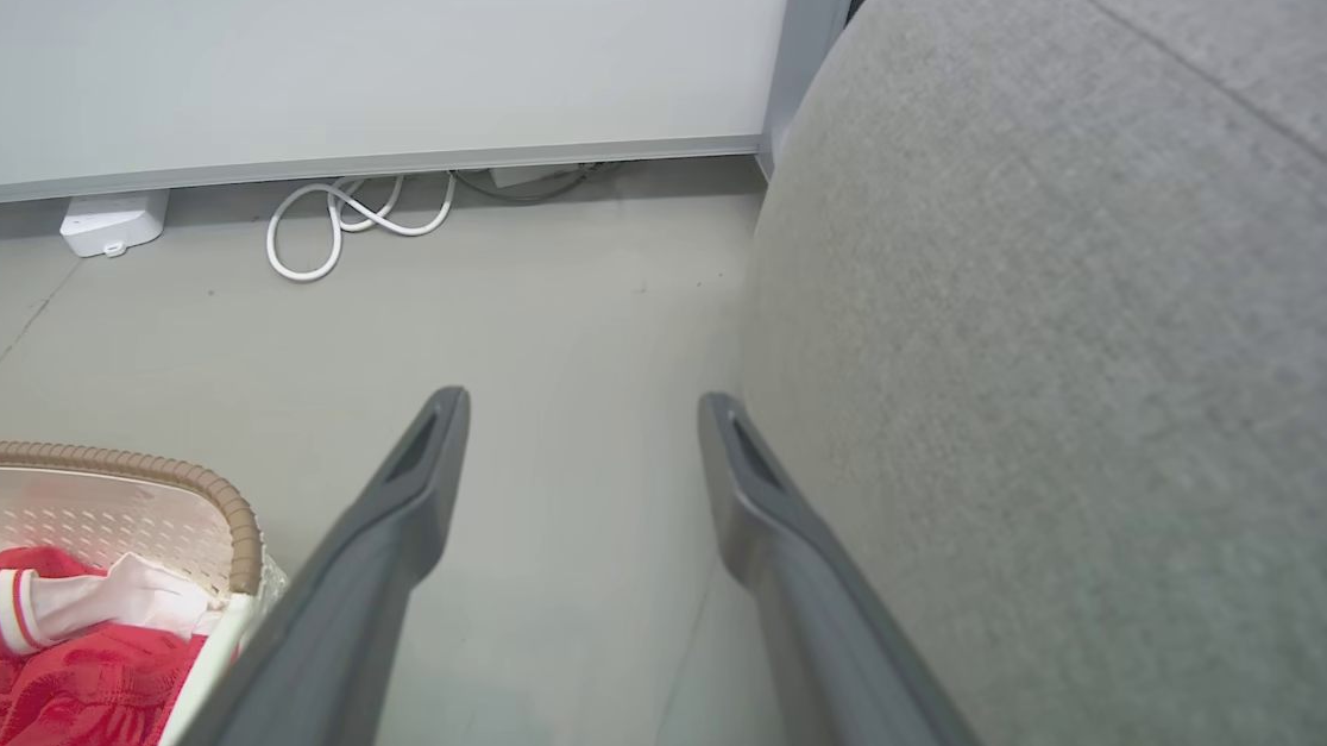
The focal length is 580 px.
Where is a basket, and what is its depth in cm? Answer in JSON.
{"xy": [189, 477], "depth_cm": 26.1}
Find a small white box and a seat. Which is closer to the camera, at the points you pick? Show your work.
Small white box: at (109, 221), depth ≈ 60.5 cm
Seat: at (1081, 312), depth ≈ 10.7 cm
Comparison: 10.7 < 60.5
Closer: seat
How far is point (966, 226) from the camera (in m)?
0.14
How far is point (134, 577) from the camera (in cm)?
34.8
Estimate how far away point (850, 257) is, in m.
0.19
